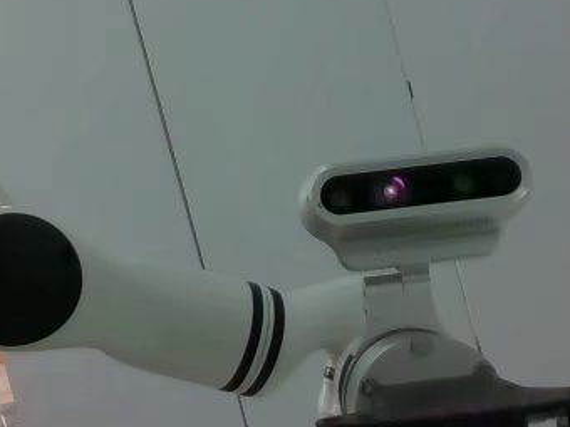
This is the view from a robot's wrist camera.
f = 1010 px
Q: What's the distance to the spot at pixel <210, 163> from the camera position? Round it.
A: 172cm.
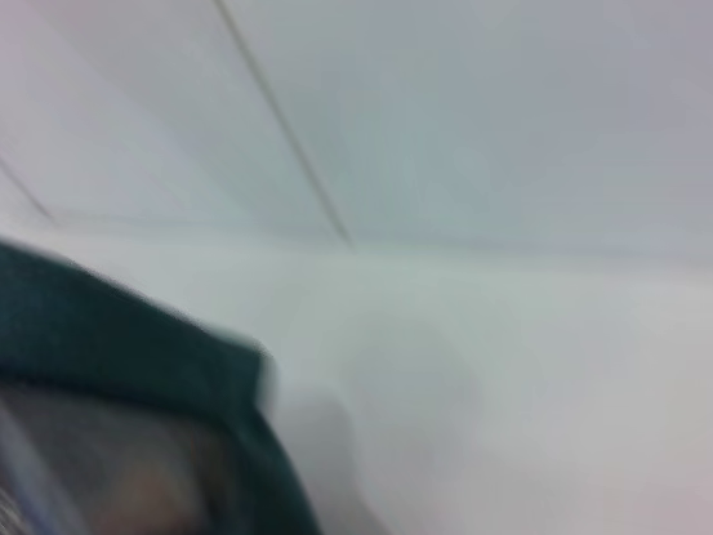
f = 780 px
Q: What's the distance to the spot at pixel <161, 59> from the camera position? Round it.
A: 51cm.
